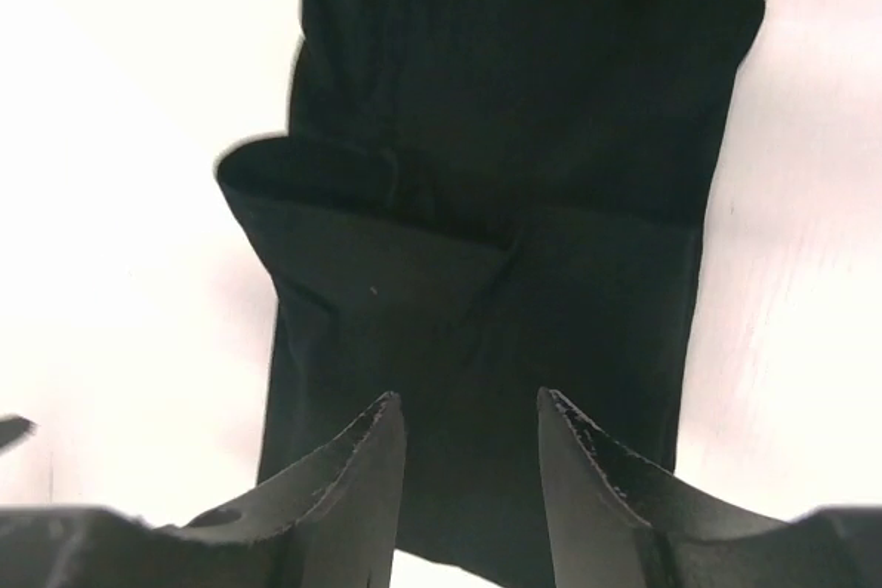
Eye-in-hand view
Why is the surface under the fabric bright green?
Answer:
The surface isn't green; it's a pale, nearly white colour.
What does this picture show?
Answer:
It shows a close view of a dark piece of fabric with a raised fold, lying on a bright surface with two gripper fingers at the bottom edge.
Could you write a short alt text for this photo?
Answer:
A gripper's two dark fingers reach over a folded, rumpled dark cloth on a pale surface.
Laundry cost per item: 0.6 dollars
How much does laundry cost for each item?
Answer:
0.6 dollars
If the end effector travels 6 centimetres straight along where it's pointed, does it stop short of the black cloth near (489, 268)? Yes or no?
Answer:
Yes
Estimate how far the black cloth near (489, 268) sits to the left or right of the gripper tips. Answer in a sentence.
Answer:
I'd say 0.8 centimetres right.
